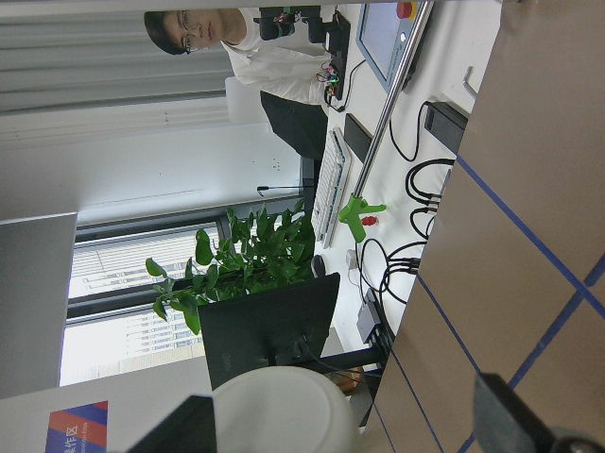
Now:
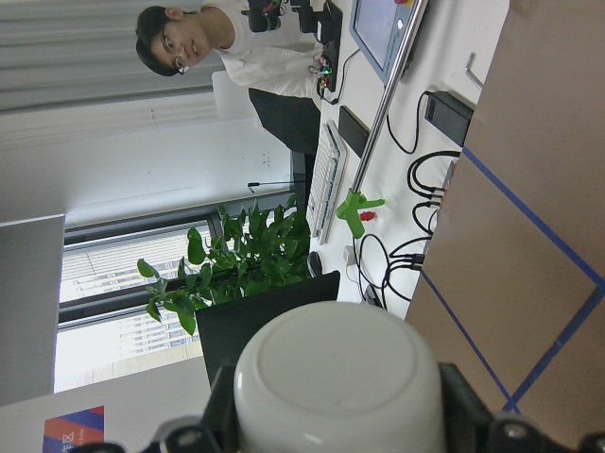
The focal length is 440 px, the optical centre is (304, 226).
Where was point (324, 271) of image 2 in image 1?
[327, 273]
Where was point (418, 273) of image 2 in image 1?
[414, 277]
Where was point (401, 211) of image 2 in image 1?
[401, 217]
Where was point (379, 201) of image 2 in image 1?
[381, 206]
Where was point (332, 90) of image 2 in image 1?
[339, 98]
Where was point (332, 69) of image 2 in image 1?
[339, 78]
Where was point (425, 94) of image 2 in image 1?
[425, 105]
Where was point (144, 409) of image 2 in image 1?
[147, 406]
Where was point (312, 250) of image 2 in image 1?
[316, 253]
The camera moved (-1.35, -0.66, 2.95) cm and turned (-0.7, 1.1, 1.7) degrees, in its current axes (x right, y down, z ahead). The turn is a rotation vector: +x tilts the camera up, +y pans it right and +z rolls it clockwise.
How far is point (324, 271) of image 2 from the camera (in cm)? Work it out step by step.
Same point in image 1: (327, 273)
Lens distortion: small
With the camera's turn undone = (327, 273) rotated by (0.7, -1.1, -1.7) degrees = (320, 267)
Disparity in x = 320 - 324 = -4 px, too small to triangulate
Depth by eye: about 154.1 cm
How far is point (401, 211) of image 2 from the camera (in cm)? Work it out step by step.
Same point in image 1: (401, 217)
Lens distortion: small
With the camera's turn undone = (401, 217) rotated by (0.7, -1.1, -1.7) degrees = (392, 209)
Disparity in x = 392 - 401 = -9 px, too small to triangulate
Depth by eye: about 93.3 cm
